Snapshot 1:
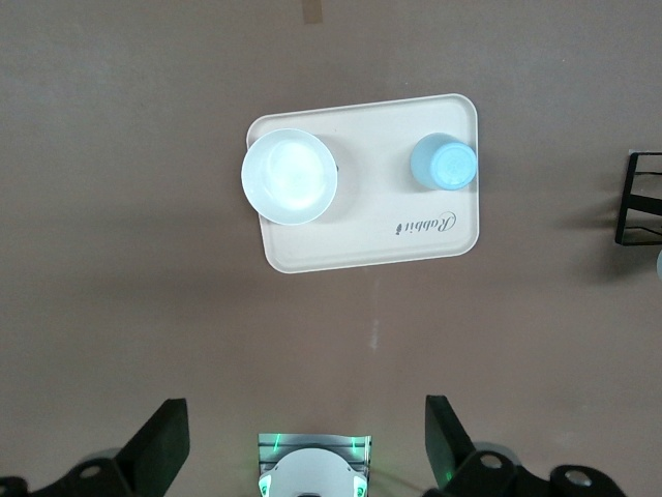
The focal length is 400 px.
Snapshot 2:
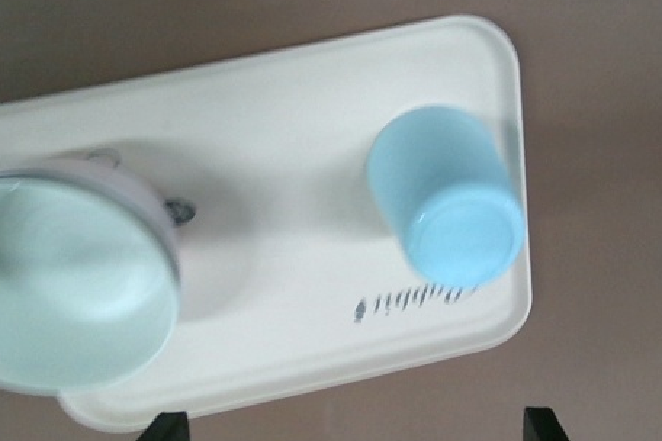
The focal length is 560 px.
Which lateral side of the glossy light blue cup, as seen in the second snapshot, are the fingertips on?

left

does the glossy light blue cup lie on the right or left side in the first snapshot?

right

